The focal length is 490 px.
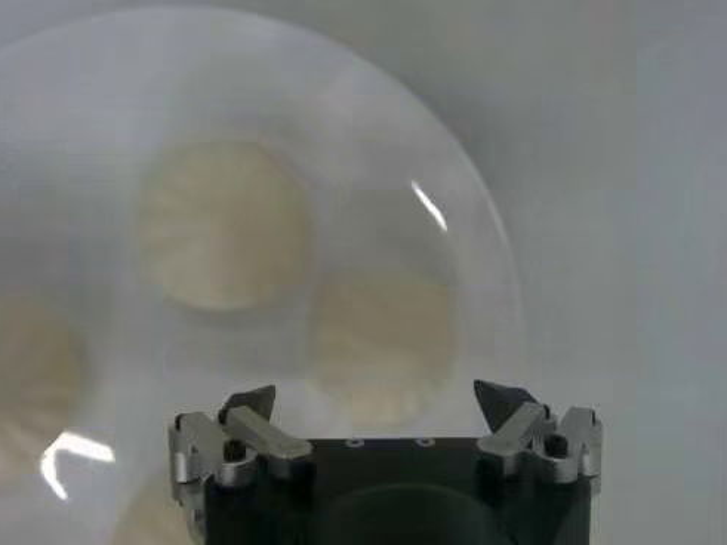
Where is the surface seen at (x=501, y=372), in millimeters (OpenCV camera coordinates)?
(77, 56, 272)

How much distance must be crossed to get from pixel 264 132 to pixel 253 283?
7.6 cm

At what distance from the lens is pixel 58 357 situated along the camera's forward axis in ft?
0.725

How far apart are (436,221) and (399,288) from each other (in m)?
0.041

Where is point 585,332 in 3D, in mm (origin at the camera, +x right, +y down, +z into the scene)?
(141, 38, 310)

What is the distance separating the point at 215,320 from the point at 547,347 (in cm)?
19.8

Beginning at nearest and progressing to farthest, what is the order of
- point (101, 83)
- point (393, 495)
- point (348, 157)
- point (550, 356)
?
point (393, 495), point (101, 83), point (348, 157), point (550, 356)

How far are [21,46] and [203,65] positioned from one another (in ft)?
0.258

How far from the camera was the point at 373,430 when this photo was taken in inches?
10.34

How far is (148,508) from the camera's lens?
23.1 centimetres

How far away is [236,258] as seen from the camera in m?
0.245

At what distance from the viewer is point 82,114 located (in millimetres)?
216

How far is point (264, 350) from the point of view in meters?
0.248

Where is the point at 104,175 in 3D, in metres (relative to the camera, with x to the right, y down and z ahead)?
(-0.121, -0.045, 0.225)

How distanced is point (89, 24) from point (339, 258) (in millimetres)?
159

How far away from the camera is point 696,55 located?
34.1cm

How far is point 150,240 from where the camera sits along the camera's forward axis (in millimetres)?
233

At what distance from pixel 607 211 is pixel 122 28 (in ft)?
0.959

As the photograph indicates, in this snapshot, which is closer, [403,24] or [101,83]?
[101,83]

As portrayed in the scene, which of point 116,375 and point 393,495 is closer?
point 393,495

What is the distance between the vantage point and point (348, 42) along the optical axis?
0.881ft

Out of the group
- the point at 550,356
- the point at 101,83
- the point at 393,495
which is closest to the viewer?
the point at 393,495

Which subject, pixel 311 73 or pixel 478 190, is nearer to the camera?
pixel 311 73
